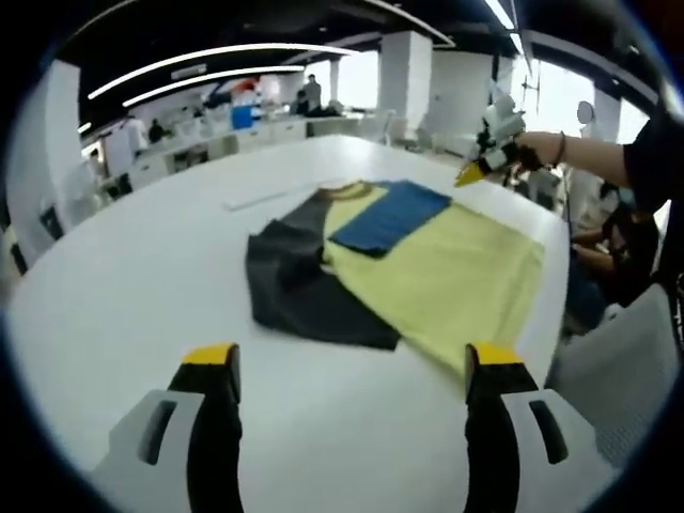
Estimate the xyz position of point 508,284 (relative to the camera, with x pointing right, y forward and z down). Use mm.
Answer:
(220, 260, 46)

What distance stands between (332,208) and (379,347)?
28.0 cm

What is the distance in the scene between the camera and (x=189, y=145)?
155.4 centimetres

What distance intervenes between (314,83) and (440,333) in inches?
182.68

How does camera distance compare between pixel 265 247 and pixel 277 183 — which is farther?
pixel 277 183

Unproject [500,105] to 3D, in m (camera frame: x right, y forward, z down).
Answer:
(0.240, 0.246, -0.234)

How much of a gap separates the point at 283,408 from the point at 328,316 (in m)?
0.105

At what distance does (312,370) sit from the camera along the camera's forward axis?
0.587 ft

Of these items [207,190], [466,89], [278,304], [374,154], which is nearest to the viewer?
[278,304]

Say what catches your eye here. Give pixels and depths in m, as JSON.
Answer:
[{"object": "dark sleeve", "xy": [289, 283], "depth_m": 0.259}, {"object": "garment", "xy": [428, 262], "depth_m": 0.297}]

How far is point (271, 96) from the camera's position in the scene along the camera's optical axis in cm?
457.1

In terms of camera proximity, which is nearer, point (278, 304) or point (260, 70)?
point (278, 304)

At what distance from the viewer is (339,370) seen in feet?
0.590

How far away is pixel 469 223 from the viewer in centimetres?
39.2

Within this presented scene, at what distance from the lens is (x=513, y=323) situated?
0.211m

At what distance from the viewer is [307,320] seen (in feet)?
0.724

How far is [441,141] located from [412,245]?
192.39 inches

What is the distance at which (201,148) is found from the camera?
3320 mm
